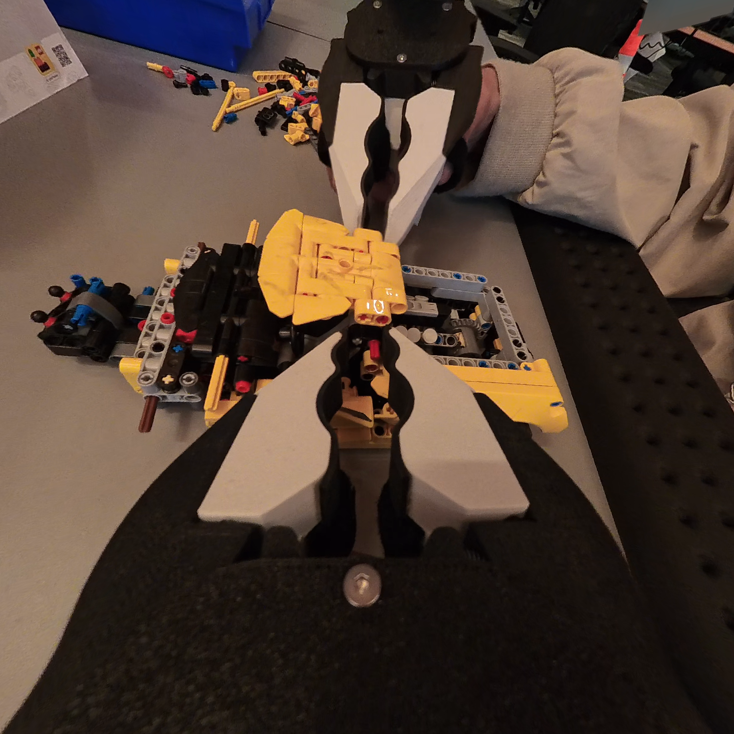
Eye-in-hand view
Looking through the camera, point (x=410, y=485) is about 7 cm away.
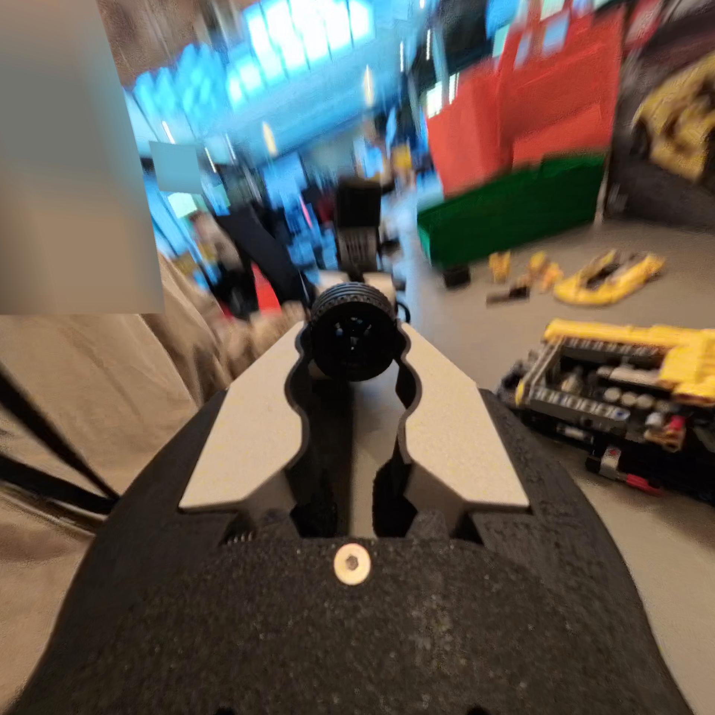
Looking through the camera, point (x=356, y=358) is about 14 cm away.
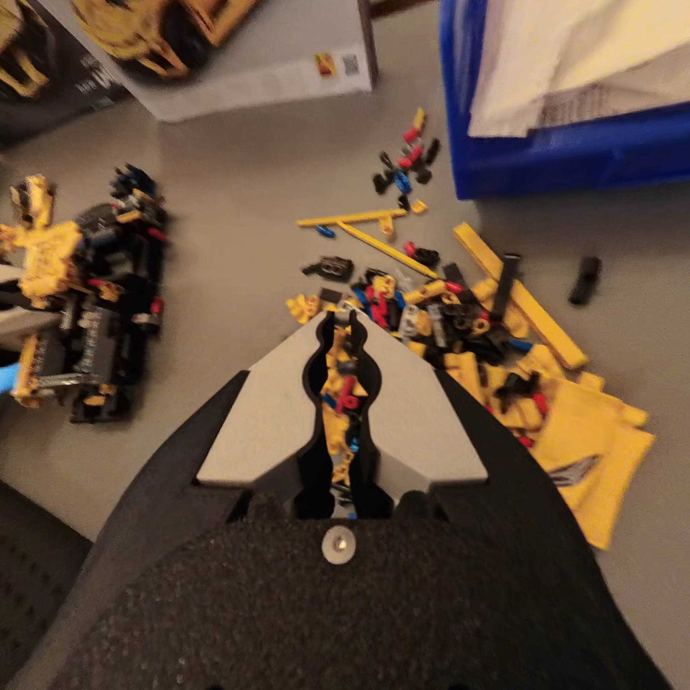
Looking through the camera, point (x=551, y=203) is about 17 cm away.
